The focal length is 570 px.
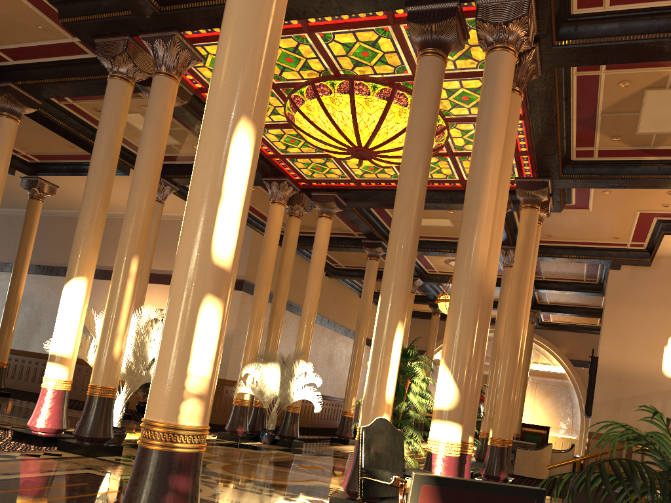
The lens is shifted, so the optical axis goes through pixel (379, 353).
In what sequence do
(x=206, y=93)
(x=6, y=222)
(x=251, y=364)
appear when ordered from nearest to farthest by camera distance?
(x=206, y=93) → (x=251, y=364) → (x=6, y=222)

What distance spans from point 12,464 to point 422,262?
48.6 feet

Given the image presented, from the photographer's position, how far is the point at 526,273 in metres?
10.8

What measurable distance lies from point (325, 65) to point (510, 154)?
3.49 metres

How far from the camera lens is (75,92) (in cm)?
1013

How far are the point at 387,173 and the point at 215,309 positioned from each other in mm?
9899

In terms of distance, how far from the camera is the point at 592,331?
2587 cm

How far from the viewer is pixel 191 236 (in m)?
3.18

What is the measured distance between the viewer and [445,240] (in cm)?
1644

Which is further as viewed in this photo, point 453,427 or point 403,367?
point 403,367

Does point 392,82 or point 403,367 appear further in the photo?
point 392,82

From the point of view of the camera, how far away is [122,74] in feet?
27.3

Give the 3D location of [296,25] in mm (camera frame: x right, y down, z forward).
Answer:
(-1220, -4512, 7856)

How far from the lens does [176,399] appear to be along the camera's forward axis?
3.09 meters

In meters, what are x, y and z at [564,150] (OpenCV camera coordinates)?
(3.22, -3.60, 10.10)

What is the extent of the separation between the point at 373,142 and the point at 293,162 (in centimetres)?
325

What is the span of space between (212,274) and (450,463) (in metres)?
3.66

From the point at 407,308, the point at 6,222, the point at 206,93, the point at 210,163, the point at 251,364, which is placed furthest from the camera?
the point at 6,222

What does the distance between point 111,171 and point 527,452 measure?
10.6 m

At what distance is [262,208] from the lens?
16042mm

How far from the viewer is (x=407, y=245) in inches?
255

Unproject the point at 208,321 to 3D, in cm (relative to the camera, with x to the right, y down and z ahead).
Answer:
(-96, -18, 317)

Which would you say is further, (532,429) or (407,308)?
(532,429)
